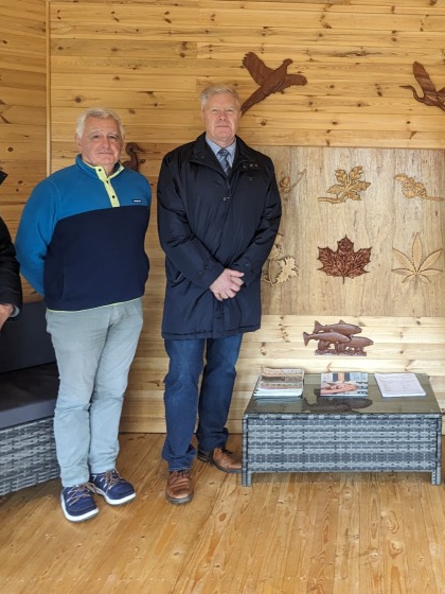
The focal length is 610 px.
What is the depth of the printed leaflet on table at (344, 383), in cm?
323.8
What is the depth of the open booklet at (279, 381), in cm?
318.2
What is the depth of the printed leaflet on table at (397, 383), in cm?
325.7
